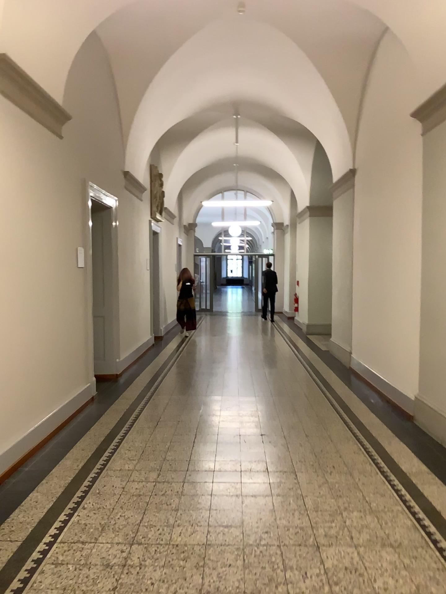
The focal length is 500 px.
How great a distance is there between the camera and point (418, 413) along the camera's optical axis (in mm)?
4773

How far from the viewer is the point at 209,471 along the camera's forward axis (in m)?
3.66

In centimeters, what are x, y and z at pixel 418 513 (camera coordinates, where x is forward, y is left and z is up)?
(303, -118, -133)

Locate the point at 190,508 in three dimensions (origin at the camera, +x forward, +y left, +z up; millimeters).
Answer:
(3086, 208, -1324)

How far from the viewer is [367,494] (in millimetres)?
3277

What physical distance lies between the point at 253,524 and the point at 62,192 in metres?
3.54

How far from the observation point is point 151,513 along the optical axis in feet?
9.92

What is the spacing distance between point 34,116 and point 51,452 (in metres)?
2.74

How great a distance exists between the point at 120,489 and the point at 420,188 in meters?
3.66

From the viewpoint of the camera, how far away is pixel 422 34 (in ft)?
15.0

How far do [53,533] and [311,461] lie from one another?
194cm

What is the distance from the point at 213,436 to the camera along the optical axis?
441cm

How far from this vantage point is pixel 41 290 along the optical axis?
4.29m

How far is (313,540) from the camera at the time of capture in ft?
8.92

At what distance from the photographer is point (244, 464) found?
3.79 metres

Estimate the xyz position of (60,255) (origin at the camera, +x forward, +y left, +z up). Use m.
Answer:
(4.79, 1.58, 0.39)
